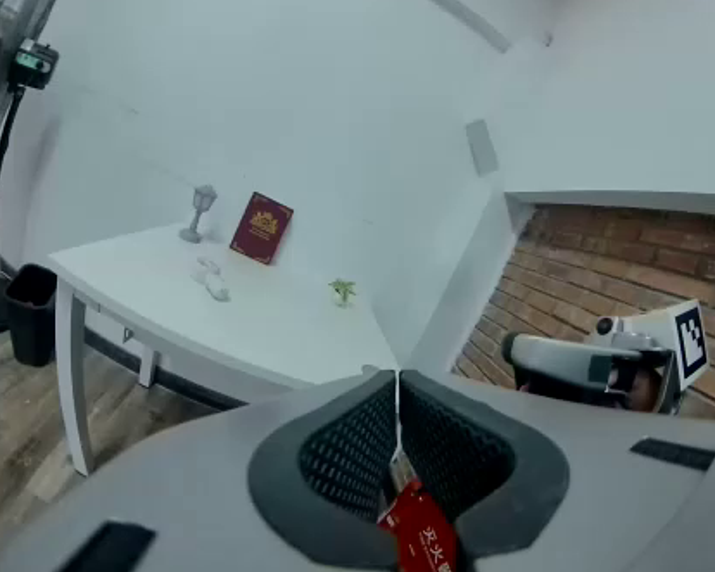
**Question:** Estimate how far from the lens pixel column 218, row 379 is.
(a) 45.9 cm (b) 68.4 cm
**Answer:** a

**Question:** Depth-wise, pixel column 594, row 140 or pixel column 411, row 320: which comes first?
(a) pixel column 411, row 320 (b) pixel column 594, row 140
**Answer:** b

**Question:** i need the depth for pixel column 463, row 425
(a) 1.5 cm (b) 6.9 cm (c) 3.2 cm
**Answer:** b

